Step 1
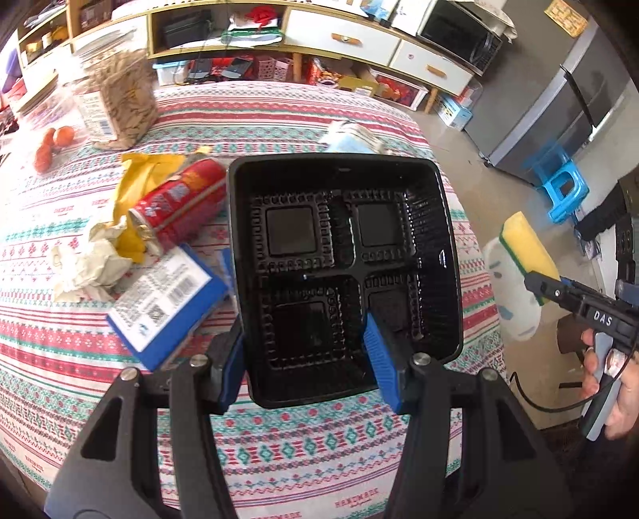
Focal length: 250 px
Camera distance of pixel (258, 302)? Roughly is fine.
12 cm
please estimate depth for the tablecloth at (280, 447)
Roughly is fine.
14 cm
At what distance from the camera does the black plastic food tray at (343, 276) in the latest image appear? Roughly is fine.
12 cm
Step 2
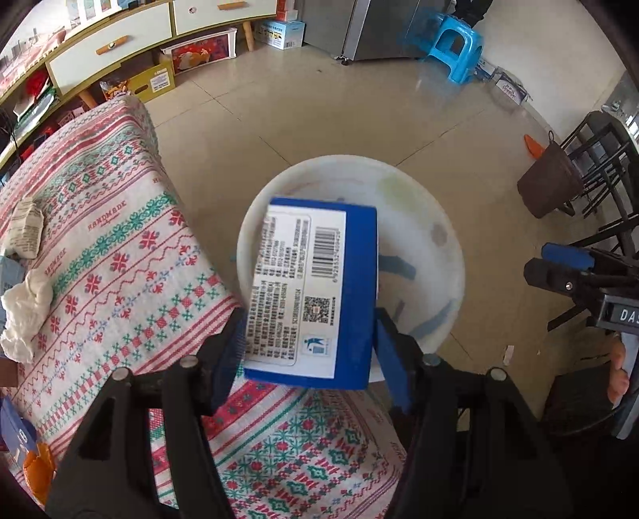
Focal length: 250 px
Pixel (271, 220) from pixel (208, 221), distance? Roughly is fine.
45 cm
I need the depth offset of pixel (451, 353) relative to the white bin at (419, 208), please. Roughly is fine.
25 cm
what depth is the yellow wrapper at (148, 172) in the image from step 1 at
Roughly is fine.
19 cm
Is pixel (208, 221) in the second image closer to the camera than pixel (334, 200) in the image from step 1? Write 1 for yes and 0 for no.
0
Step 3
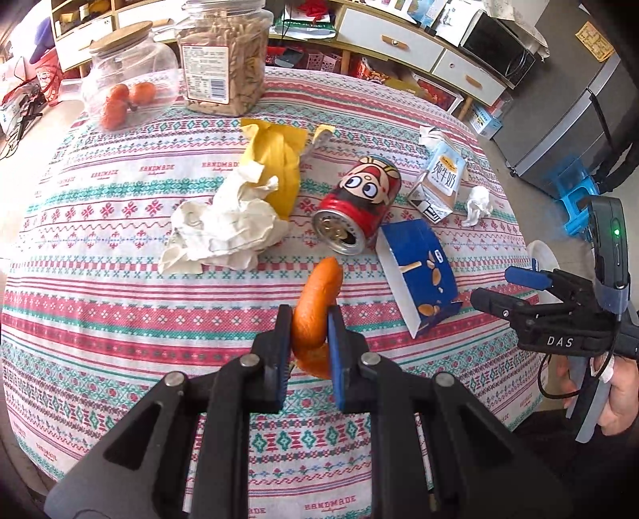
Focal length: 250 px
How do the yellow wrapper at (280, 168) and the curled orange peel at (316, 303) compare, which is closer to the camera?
the curled orange peel
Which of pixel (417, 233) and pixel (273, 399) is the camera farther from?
pixel (417, 233)
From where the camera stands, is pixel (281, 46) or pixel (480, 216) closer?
pixel (480, 216)
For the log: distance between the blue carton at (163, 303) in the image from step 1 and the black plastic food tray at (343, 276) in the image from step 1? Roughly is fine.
13 cm
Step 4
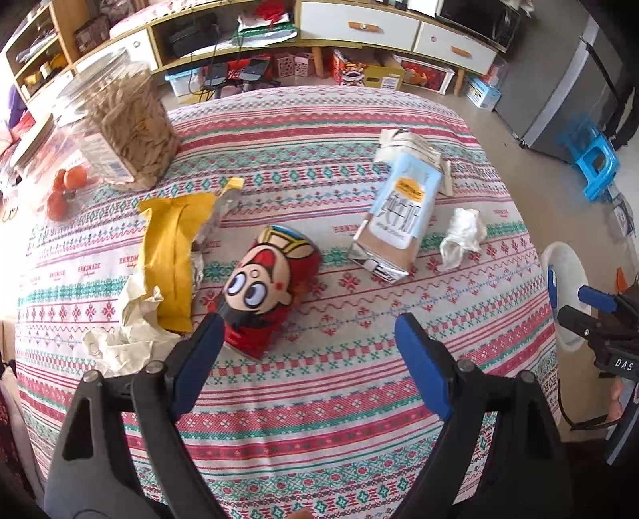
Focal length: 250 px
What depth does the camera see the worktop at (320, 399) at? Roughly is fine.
16 cm
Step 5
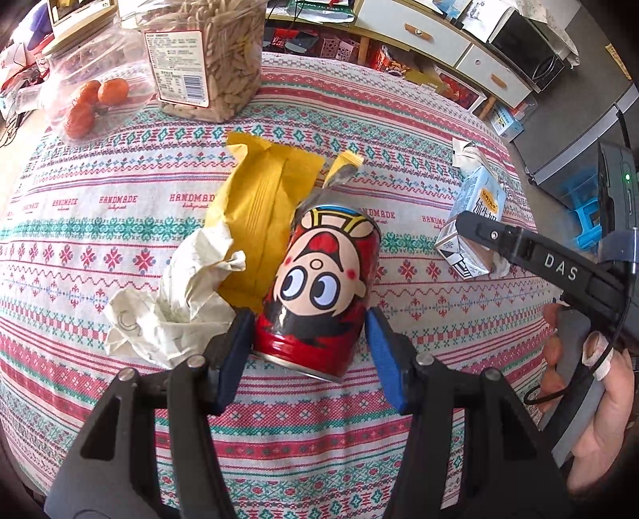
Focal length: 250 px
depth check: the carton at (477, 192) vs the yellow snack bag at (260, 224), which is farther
the carton
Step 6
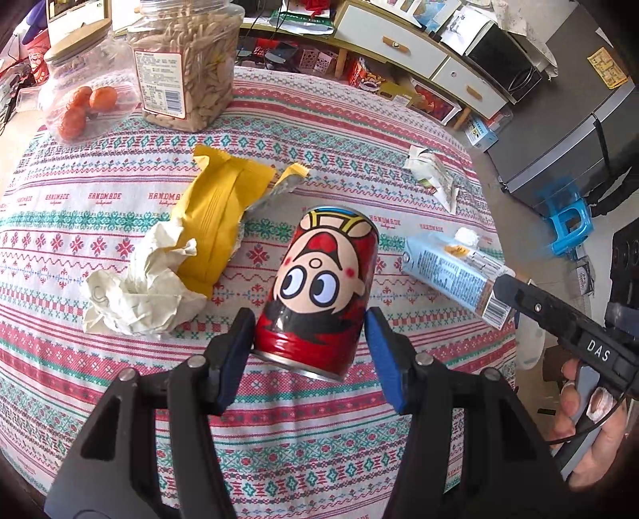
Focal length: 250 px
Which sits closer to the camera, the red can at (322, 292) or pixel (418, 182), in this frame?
the red can at (322, 292)
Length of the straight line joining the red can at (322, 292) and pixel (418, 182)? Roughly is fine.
25 cm
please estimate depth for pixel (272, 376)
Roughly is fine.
16 cm
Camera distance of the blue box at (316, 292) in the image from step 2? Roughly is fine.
10 cm
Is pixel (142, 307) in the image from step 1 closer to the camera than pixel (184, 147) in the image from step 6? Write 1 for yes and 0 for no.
1
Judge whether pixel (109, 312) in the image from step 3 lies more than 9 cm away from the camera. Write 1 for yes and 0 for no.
1
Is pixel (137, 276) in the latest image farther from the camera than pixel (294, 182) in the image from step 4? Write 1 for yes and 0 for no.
0
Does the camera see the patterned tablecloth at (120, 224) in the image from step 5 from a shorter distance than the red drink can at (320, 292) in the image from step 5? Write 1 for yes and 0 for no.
0
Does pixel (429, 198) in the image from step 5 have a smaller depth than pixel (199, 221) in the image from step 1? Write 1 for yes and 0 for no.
0
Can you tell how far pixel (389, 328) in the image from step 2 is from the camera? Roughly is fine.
9 cm
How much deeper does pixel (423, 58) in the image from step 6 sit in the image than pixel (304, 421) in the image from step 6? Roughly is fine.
55 cm
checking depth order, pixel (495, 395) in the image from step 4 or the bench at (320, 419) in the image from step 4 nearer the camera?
pixel (495, 395) in the image from step 4
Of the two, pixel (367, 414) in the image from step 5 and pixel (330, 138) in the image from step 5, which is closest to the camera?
pixel (367, 414) in the image from step 5
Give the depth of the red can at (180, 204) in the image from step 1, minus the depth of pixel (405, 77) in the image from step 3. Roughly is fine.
-78 cm
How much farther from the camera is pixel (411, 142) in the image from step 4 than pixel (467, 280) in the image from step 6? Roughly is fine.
8 cm
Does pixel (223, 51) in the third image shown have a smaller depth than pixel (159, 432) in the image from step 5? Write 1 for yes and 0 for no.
0
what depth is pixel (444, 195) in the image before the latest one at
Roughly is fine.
22 cm
